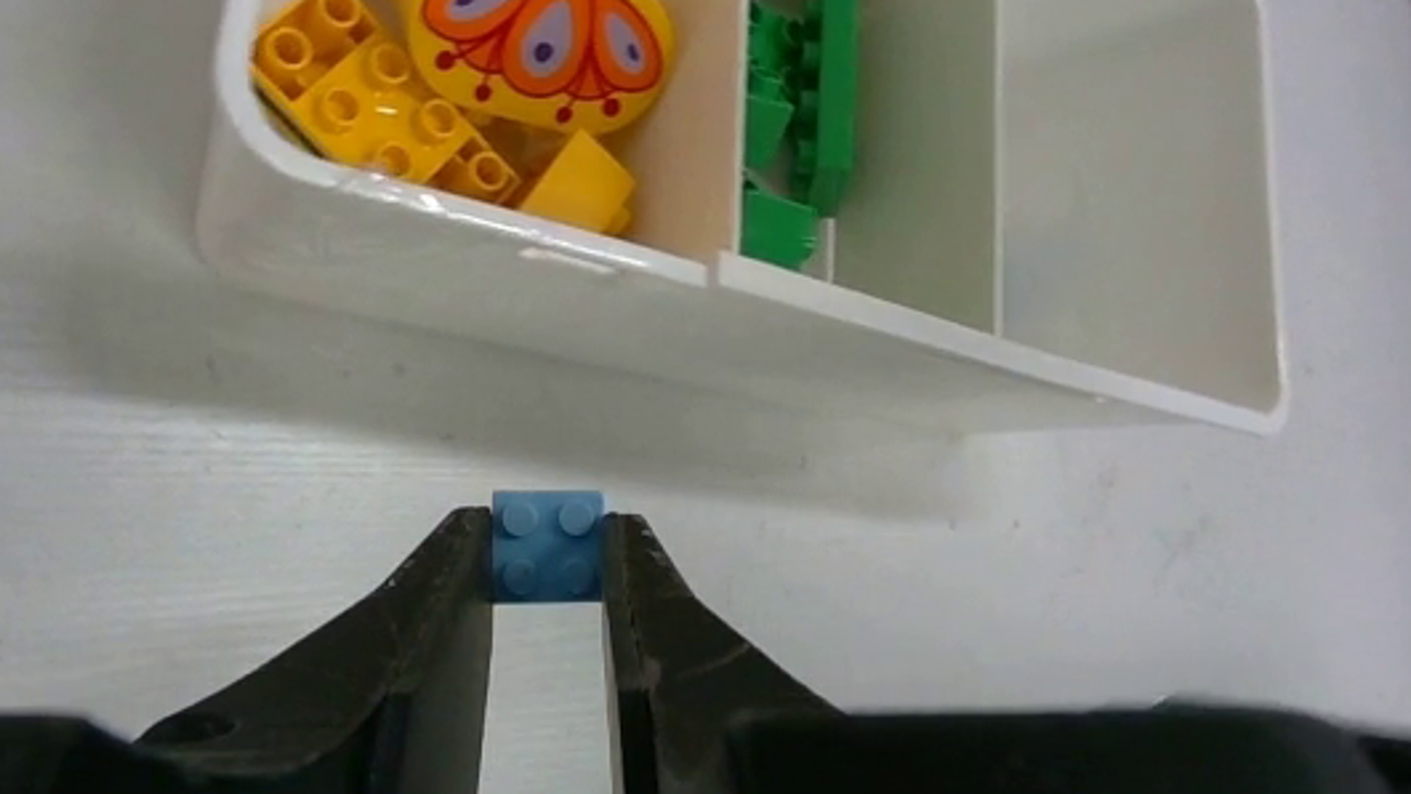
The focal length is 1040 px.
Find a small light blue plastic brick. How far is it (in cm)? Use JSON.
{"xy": [547, 539], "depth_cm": 15.0}
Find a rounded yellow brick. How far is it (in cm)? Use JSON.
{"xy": [541, 30], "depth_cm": 23.2}
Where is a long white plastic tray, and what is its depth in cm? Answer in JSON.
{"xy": [493, 275], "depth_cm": 19.3}
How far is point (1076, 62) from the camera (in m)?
0.34
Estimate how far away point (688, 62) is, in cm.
24.5
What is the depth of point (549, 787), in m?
0.26
